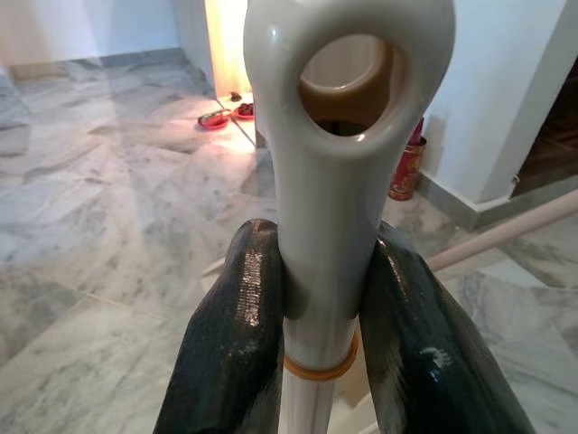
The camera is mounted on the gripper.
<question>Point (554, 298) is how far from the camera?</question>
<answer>1024mm</answer>
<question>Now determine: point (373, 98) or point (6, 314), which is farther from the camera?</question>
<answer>Point (6, 314)</answer>
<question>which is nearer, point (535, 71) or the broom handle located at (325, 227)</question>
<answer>The broom handle located at (325, 227)</answer>
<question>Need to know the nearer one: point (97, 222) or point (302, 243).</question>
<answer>Point (302, 243)</answer>
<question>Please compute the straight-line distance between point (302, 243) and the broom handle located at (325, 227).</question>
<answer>7mm</answer>
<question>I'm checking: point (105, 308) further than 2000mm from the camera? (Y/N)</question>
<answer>N</answer>
